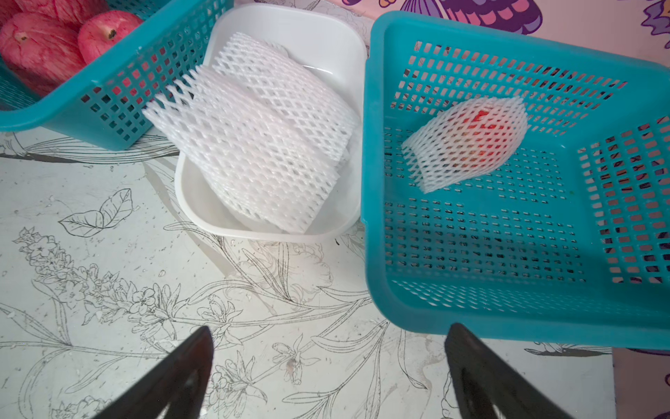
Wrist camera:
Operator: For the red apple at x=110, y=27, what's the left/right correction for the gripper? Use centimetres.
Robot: That's 20.6 cm to the left.
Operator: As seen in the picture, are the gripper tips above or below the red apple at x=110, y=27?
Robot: In the picture, the gripper tips are below the red apple at x=110, y=27.
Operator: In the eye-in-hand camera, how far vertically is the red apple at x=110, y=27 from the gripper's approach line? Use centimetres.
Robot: Shift 12.9 cm up to line up.
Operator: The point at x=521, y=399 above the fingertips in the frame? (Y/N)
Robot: N.
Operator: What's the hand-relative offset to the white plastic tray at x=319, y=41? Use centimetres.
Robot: Move 1.5 cm to the left, 12.7 cm up and 27.8 cm forward.
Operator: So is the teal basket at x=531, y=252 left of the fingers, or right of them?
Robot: I'm going with right.
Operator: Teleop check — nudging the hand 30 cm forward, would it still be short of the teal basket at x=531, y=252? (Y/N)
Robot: N
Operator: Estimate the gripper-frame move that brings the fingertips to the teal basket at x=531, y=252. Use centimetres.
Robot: The TCP reaches the teal basket at x=531, y=252 after a tool-frame translation of 24.5 cm to the right, 8.8 cm down and 17.3 cm forward.
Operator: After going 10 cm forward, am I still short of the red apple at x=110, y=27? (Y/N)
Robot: Y
